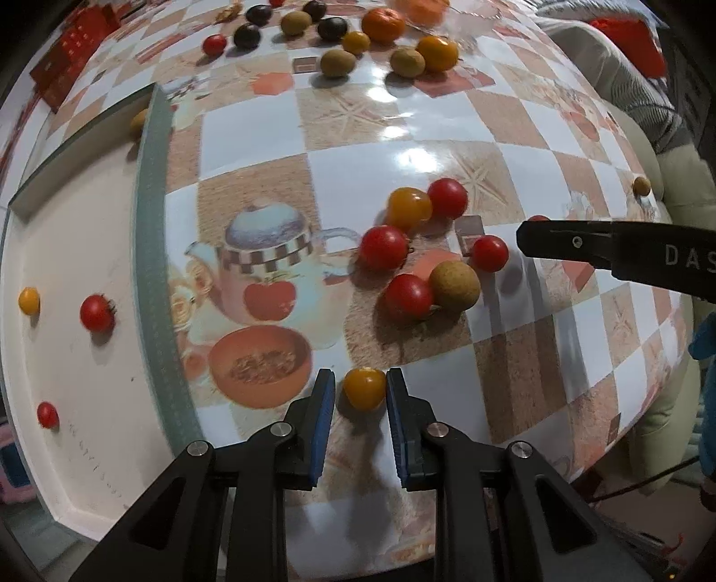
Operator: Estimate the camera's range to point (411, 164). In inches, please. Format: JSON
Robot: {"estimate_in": 6}
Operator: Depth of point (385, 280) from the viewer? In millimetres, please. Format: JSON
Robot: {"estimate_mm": 139}
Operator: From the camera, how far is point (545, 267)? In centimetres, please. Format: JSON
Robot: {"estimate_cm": 15}
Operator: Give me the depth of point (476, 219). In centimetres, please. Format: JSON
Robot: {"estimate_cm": 15}
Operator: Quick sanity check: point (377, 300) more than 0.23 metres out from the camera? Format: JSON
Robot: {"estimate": false}
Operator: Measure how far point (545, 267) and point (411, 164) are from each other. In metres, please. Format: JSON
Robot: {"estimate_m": 0.11}
